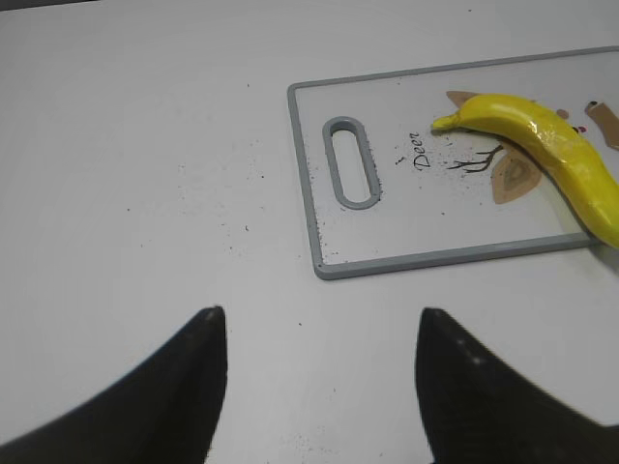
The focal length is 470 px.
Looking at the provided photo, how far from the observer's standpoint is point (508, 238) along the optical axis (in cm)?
38.2

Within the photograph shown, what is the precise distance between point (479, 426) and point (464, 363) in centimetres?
1.2

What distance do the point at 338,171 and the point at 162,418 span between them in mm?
364

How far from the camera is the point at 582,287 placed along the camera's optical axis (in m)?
0.363

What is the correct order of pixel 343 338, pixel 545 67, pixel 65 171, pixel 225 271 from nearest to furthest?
1. pixel 343 338
2. pixel 225 271
3. pixel 65 171
4. pixel 545 67

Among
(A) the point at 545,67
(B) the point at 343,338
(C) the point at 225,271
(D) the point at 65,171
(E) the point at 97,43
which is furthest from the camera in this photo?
(E) the point at 97,43

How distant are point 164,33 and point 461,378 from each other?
56.2 centimetres

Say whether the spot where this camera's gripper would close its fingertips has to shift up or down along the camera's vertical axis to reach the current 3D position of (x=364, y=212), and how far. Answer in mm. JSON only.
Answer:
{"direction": "up", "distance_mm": 37}

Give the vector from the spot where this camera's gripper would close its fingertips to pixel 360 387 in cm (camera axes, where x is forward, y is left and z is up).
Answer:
(20.5, -3.0, -8.3)

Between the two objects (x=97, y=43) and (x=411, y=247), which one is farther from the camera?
(x=97, y=43)

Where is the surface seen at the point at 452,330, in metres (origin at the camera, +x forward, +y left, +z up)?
(0.105, -0.031, -0.025)

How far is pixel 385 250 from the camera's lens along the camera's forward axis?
1.240ft

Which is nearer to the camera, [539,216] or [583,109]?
[539,216]

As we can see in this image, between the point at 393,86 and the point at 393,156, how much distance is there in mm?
95

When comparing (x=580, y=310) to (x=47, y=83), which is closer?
(x=580, y=310)

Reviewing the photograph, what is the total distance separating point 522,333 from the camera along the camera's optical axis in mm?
344

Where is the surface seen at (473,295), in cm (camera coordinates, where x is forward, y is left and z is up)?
(36.2, -12.2, -5.9)

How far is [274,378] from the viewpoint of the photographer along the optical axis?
0.330 meters

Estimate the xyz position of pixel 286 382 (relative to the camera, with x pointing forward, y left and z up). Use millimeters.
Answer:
(328, 18, -114)

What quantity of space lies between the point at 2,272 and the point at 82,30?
0.320 metres

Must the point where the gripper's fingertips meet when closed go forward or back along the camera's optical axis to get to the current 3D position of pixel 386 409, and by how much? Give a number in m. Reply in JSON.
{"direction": "forward", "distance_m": 0.197}

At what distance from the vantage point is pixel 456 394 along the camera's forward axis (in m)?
0.093

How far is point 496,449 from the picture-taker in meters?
0.074

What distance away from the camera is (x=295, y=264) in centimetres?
38.0

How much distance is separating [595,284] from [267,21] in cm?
43.7

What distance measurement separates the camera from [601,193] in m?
0.366

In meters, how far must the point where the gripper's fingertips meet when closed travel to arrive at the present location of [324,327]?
0.235
